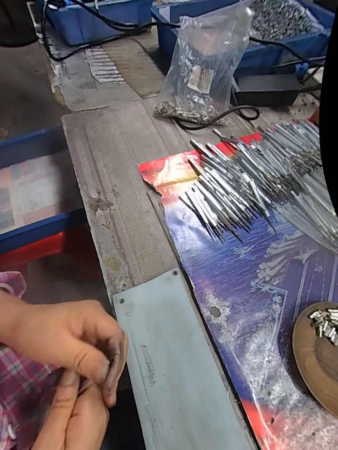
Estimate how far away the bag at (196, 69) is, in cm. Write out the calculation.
Endpoints: (234, 3), (199, 124)
Physical size: about 25.7 cm
Apparent size = sqrt((234 - 199)^2 + (124 - 3)^2) = 126 px
Focal length: about 190 px
Distance from the camera = focal length * physical size / apparent size = 190 * 25.7 / 126 = 38.8 cm
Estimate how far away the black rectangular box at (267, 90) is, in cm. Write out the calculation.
Endpoints: (234, 93), (299, 91)
Physical size: about 14.7 cm
Apparent size = sqrt((299 - 234)^2 + (93 - 91)^2) = 65 px
Distance from the camera = focal length * physical size / apparent size = 190 * 14.7 / 65 = 43.0 cm
